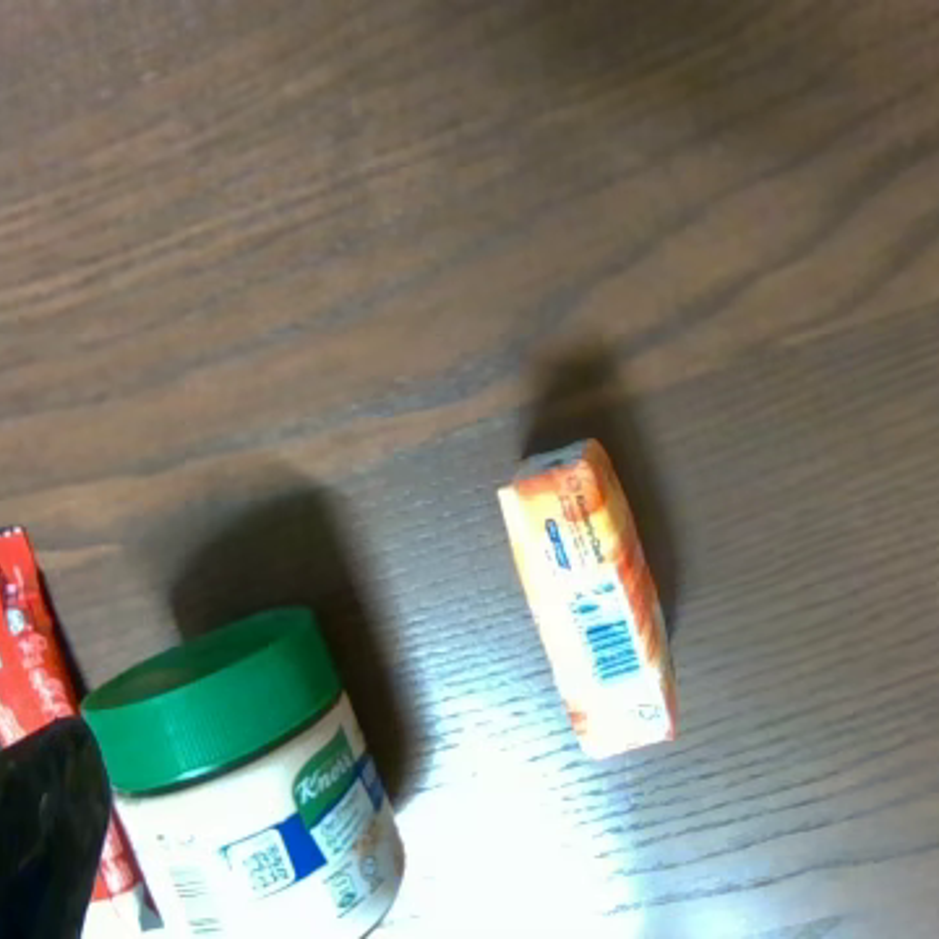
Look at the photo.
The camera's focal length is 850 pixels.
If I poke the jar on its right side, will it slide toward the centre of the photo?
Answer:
no
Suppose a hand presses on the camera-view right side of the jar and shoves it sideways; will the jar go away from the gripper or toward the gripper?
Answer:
away from the gripper
